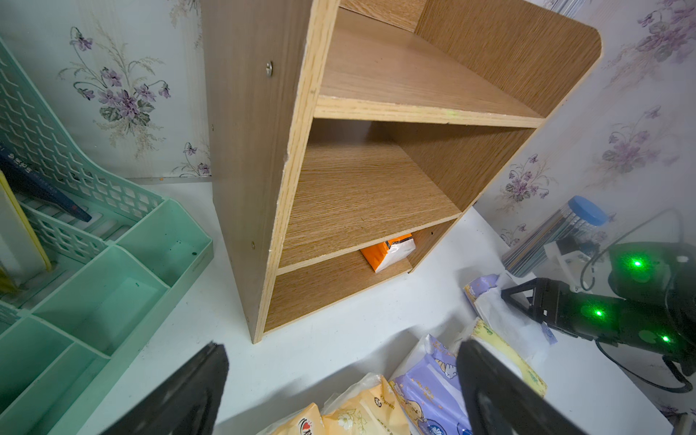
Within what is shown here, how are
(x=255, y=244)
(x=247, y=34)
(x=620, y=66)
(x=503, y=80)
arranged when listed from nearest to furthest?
(x=247, y=34)
(x=255, y=244)
(x=503, y=80)
(x=620, y=66)

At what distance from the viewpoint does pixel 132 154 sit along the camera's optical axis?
43.8 centimetres

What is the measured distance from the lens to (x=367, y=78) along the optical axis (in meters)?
0.17

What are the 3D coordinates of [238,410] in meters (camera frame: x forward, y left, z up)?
(0.285, 0.123, -0.215)

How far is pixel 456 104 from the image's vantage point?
0.20 meters

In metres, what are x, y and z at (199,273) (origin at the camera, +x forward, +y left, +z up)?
(0.367, 0.216, -0.084)

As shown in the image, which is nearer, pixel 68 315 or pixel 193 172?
pixel 68 315

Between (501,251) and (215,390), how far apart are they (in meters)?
0.75

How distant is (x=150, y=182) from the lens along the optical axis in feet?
1.52

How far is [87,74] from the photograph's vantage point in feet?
1.14

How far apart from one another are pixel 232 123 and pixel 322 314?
0.29m

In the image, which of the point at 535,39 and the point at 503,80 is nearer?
the point at 535,39

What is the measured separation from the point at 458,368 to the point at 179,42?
500 mm

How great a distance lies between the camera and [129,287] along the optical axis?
12.09 inches

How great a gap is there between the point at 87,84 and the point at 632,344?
817 mm

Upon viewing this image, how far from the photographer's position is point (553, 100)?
10.86 inches

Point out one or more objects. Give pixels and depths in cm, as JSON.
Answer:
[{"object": "wooden shelf", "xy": [357, 187], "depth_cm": 34.5}, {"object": "bright orange tissue pack", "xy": [388, 251], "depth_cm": 41.3}]

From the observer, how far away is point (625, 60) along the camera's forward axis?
53.2cm
